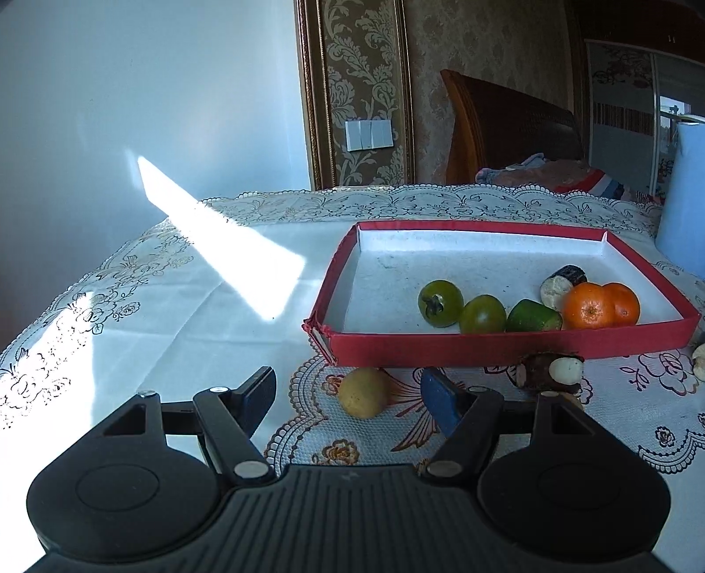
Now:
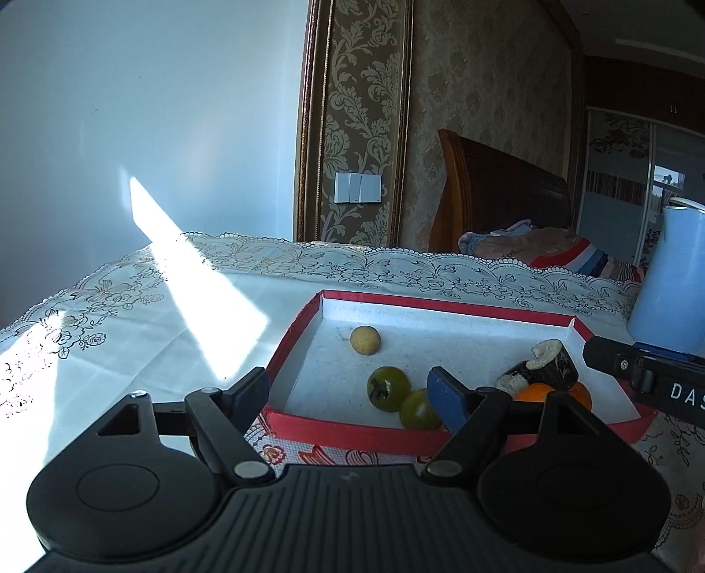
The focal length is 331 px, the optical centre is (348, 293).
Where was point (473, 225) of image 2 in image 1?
[488, 162]
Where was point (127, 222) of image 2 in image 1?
[140, 200]
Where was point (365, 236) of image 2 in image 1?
[383, 181]
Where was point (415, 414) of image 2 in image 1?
[476, 321]
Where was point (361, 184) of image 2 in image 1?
[371, 131]
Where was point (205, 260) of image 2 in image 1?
[229, 219]
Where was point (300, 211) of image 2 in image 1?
[315, 163]
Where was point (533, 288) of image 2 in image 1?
[559, 211]
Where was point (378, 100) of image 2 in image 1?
[377, 47]
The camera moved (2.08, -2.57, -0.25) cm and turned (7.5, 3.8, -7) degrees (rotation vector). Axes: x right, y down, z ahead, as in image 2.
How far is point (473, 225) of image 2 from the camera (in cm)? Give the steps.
Match in image 1: (488, 162)
Lens distortion: too large to triangulate
Depth ≈ 124.0 cm
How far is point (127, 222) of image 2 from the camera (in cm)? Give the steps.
Match in image 1: (140, 200)
Lens distortion: too large to triangulate
Depth ≈ 67.5 cm
